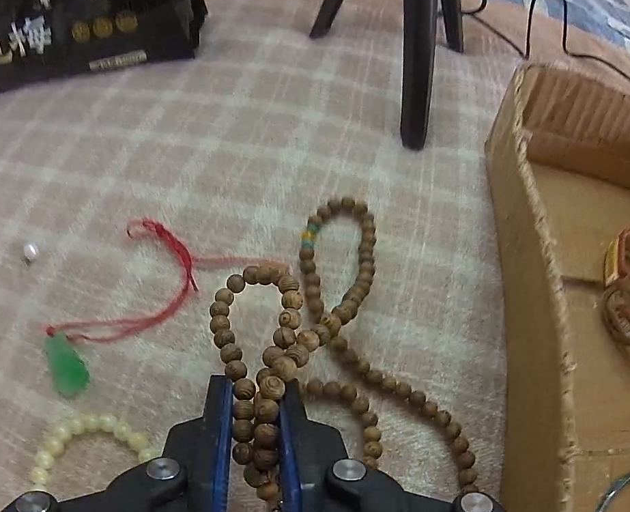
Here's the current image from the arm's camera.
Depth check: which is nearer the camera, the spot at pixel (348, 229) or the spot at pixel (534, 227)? the spot at pixel (534, 227)
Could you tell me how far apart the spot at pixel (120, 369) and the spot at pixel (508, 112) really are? about 8.1 inches
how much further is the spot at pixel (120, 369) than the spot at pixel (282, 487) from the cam about 2.8 inches
